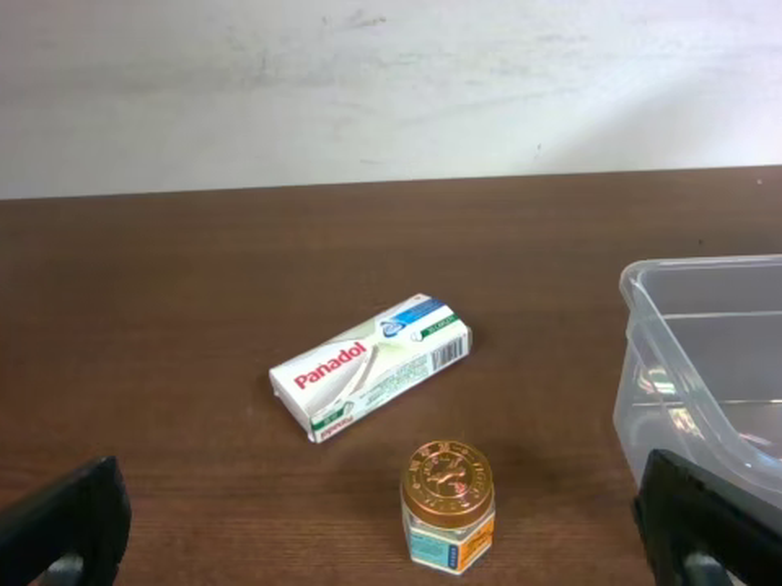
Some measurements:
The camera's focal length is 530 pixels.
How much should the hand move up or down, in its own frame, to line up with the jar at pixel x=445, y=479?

9.7cm down

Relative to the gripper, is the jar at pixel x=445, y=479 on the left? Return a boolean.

false

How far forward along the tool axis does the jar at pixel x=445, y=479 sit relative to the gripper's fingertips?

9.6cm

